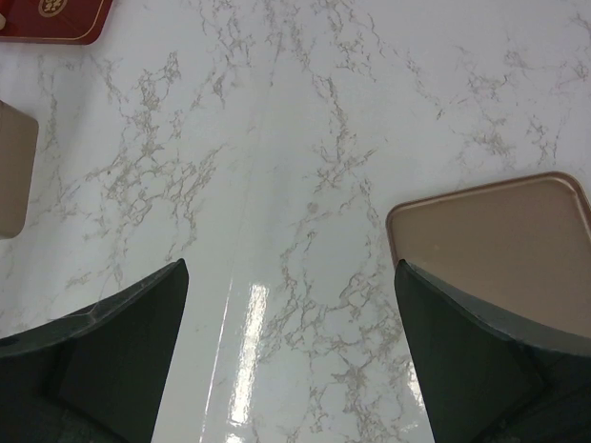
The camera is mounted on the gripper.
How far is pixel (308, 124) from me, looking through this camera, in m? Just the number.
0.441

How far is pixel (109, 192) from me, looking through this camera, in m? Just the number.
0.482

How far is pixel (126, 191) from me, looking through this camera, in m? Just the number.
0.476

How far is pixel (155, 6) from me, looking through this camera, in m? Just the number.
0.543

